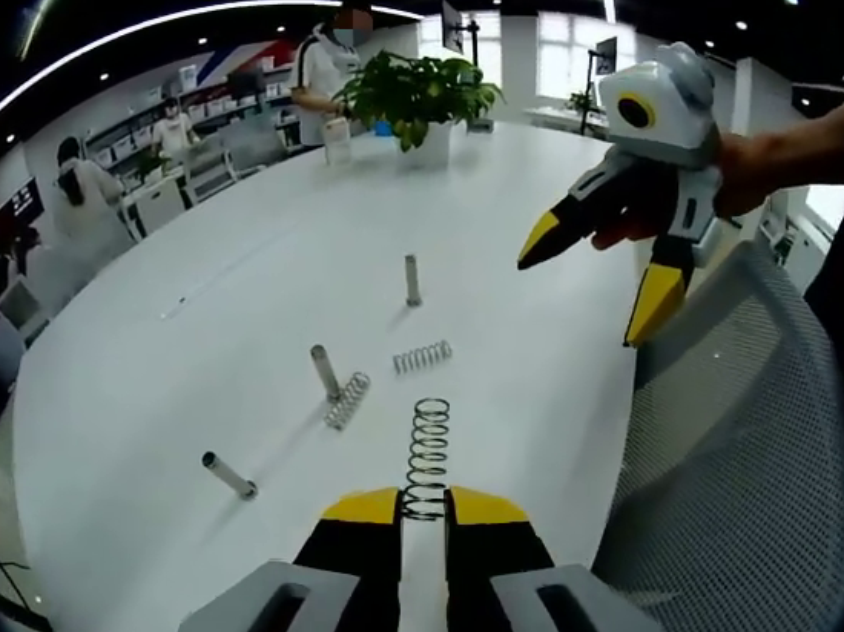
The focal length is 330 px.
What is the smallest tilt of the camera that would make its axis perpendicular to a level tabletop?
Approx. 49°
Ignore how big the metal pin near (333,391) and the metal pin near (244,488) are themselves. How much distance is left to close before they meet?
Approx. 10 centimeters
